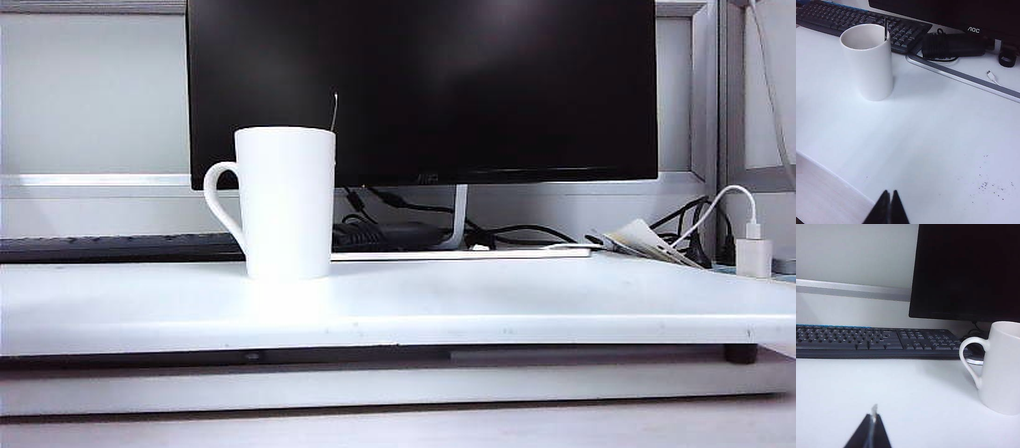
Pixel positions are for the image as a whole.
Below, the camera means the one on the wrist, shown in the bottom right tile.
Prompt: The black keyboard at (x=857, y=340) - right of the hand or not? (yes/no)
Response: No.

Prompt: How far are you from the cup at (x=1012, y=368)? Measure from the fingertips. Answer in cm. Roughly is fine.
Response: 25 cm.

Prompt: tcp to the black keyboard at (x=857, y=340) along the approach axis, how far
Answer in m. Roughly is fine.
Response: 0.32 m.

